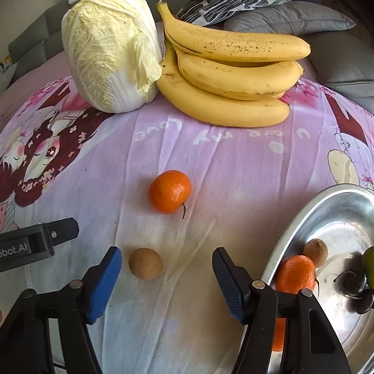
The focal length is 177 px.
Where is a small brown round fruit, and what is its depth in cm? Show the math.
Position in the image: (145, 263)
Opposite edges: (128, 264), (163, 264)
Apparent size = 163 - 128 = 35 px
Actual size ≈ 2.6 cm
Distance = focal length * actual size / apparent size = 177 * 2.6 / 35 = 13.1 cm
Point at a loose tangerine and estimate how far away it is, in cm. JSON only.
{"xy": [169, 191], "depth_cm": 13.1}
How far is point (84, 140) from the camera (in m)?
0.209
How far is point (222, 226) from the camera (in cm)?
13.7
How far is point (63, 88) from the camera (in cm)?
31.0
